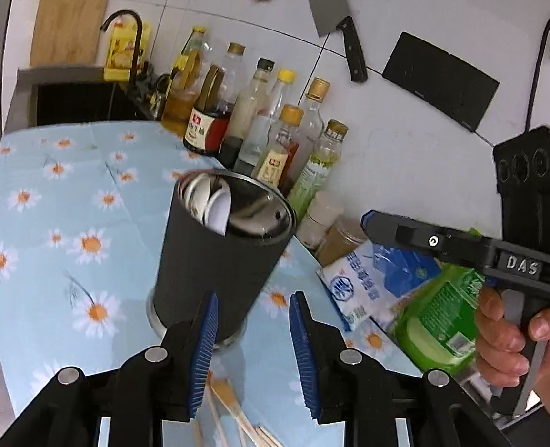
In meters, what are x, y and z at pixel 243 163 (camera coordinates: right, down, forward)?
(-0.063, -0.120, 0.579)

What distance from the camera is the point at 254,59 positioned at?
59.5 centimetres

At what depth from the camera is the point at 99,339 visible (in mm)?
247

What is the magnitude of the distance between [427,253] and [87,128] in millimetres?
692

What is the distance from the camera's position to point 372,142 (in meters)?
0.454

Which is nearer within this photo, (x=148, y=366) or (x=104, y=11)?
(x=148, y=366)

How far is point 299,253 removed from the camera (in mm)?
486

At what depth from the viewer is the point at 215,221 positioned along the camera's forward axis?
0.282 metres

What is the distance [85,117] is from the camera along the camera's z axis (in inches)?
33.82

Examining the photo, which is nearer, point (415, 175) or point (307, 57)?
point (415, 175)

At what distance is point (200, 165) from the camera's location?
1.957 feet

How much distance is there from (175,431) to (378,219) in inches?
9.77

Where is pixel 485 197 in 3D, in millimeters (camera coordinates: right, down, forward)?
(299, -38, 340)

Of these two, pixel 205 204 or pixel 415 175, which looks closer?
pixel 205 204

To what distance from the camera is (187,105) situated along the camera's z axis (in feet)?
2.078

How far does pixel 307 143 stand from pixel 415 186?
192 mm

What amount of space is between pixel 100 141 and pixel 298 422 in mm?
615

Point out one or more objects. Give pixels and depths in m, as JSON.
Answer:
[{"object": "green bottle", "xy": [440, 319], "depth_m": 0.363}, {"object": "dark round utensil holder", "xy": [216, 262], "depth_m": 0.212}, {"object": "black tap", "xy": [136, 51], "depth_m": 0.784}, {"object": "blue-white bag", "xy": [373, 286], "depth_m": 0.417}, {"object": "cleaver", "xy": [330, 5], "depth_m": 0.422}, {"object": "cutting board", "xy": [73, 19], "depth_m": 0.636}]
